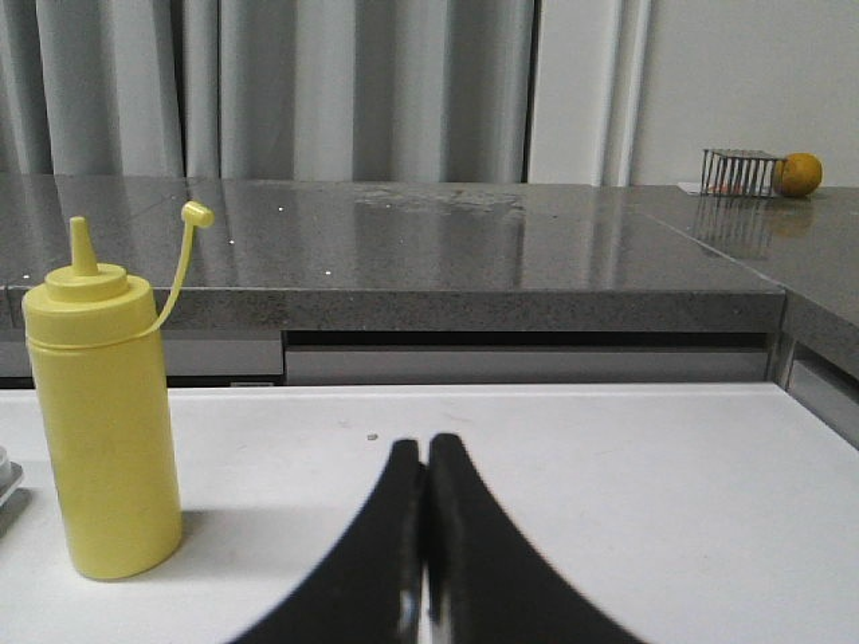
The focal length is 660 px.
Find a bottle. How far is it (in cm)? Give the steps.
Location: (101, 431)
Opposite edges: (87, 578), (117, 266)
Apparent size = sqrt((117 - 87)**2 + (578 - 266)**2) = 313 px
Real size ~ 17.7 cm
Distance from the camera = focal length * real size / apparent size = 660 * 17.7 / 313 = 37.3 cm
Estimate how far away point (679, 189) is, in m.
1.179
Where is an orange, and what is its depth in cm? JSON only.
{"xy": [801, 173], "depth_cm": 110.1}
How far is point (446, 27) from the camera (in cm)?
109.6
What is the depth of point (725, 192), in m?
1.147
